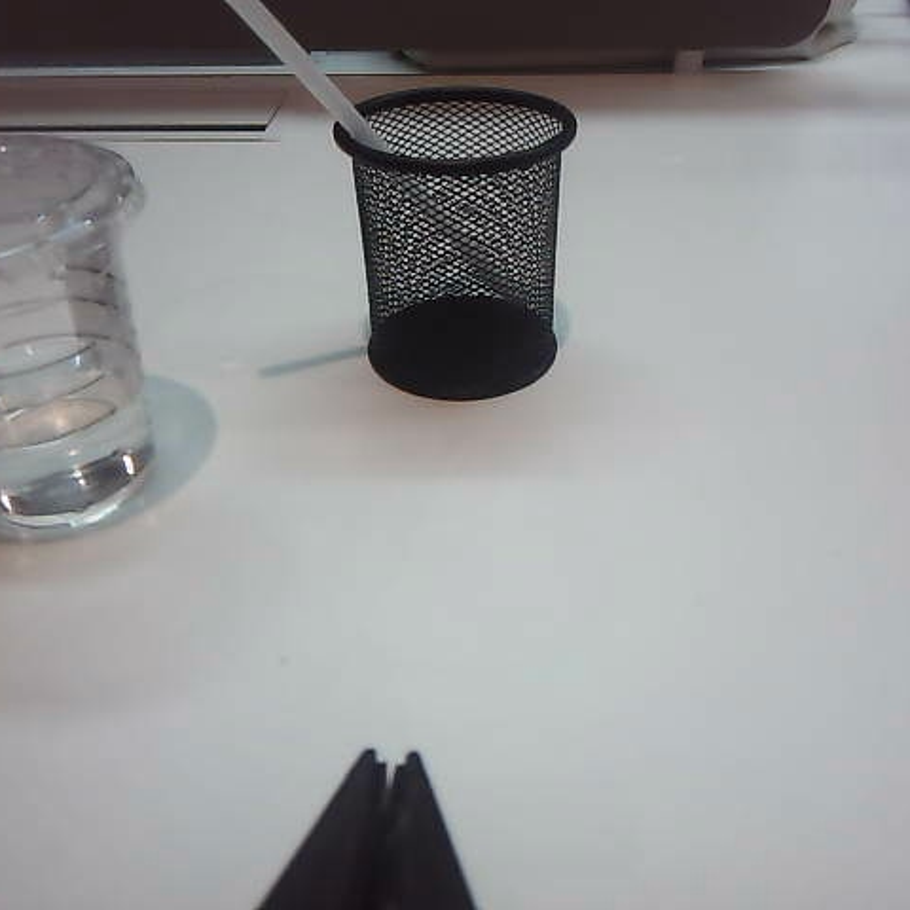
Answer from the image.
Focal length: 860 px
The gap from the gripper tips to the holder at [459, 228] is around 26 cm.
